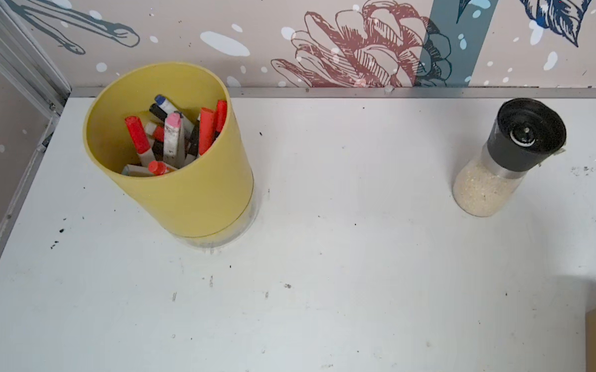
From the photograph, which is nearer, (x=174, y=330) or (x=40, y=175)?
(x=174, y=330)

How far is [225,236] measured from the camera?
1.240ft

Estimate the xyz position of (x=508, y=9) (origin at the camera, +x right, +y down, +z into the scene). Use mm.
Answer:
(278, -217, 424)

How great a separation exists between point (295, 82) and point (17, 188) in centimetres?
41.6

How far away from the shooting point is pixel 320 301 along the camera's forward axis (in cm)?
35.8

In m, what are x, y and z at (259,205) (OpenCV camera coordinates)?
(-0.044, 0.023, 0.418)

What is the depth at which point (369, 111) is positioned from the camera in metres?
0.48

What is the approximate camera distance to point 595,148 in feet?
1.38

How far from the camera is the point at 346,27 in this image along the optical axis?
1.500 ft

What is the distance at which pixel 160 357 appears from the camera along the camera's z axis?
0.34 metres

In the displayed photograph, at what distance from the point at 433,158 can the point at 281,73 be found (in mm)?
255

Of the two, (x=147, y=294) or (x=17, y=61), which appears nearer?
(x=147, y=294)

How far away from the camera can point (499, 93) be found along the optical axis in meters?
0.49

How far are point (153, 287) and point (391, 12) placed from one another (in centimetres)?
42.6

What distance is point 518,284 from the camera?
34.7 cm

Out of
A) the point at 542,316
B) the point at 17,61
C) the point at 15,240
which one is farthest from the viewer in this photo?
the point at 17,61

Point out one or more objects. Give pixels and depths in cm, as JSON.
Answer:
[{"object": "grinder jar", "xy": [501, 168], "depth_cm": 31.8}]

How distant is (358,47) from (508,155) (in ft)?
0.87
